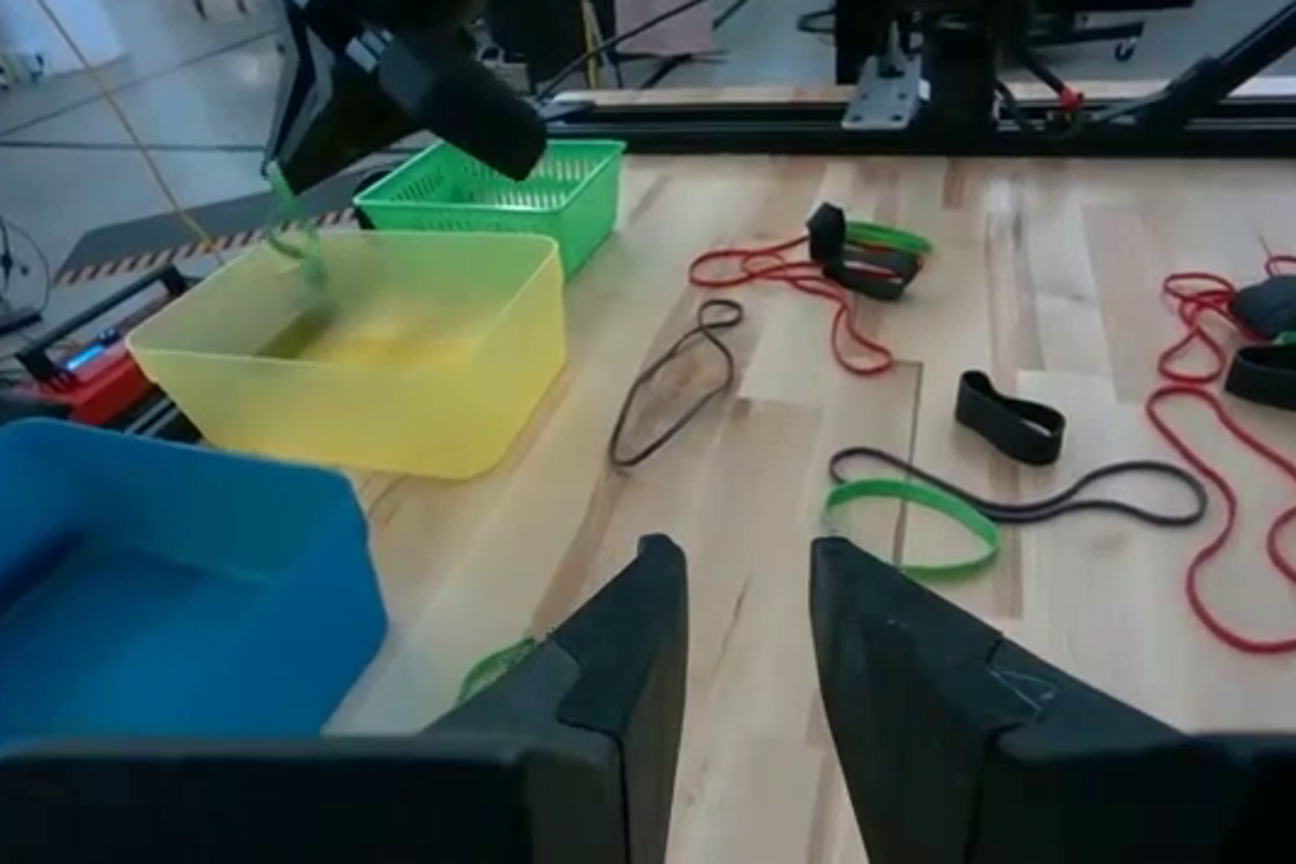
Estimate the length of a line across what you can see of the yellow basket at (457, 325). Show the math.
Actual size ≈ 20.0 cm
Opposite edges: (130, 348), (564, 358)
Size in the image = √((564 − 130)² + (358 − 348)²) = 434 px
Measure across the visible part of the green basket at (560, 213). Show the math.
Actual size ≈ 16.3 cm
Opposite edges: (362, 209), (616, 209)
Size in the image = 616 − 362 = 254 px
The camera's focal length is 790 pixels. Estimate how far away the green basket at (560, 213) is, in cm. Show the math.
Distance from the camera = focal length × actual size / size in the image = 790 × 16.3 / 254 = 50.7 cm
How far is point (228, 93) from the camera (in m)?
4.182
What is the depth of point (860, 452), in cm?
35.1
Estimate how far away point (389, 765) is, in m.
0.035
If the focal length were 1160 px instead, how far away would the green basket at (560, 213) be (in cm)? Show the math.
Distance from the camera = focal length × actual size / size in the image = 1160 × 16.3 / 254 = 74.4 cm
